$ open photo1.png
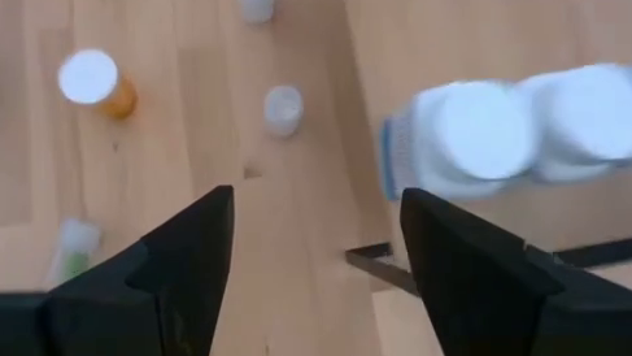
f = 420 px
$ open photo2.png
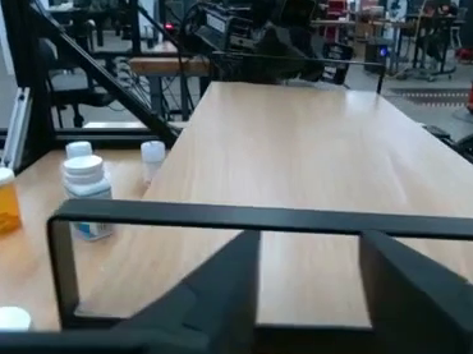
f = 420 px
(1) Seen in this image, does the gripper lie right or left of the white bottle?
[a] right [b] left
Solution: a
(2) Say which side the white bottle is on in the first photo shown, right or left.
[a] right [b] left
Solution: a
